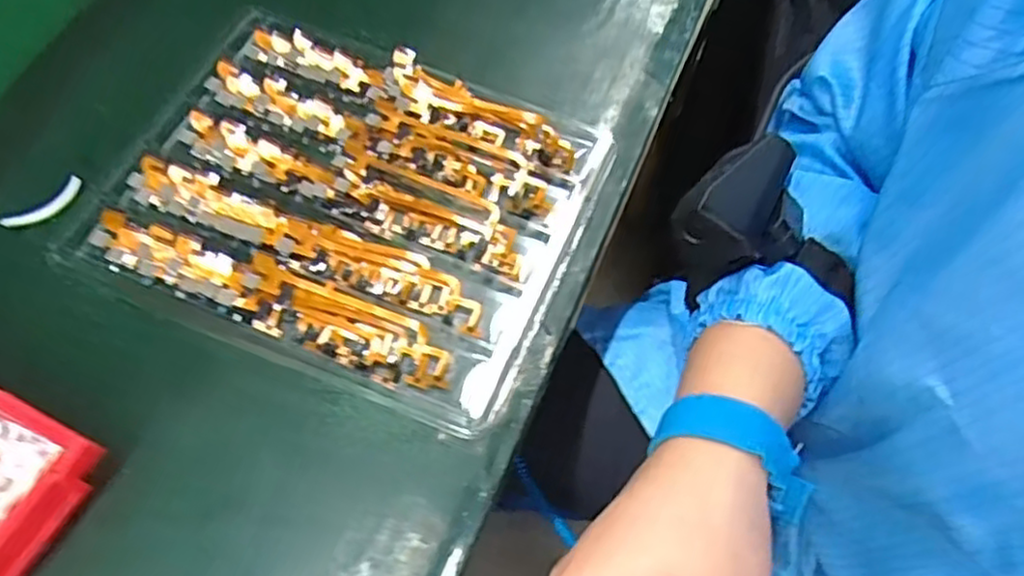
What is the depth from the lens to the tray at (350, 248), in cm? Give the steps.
Opposite edges: (149, 135), (544, 311)
True size across the view: about 26.3 cm
Size in pixels = sqrt((544 - 149)^2 + (311 - 135)^2) = 432 px
Focal length: about 690 px
Distance = focal length * true size / size in pixels = 690 * 26.3 / 432 = 42.0 cm
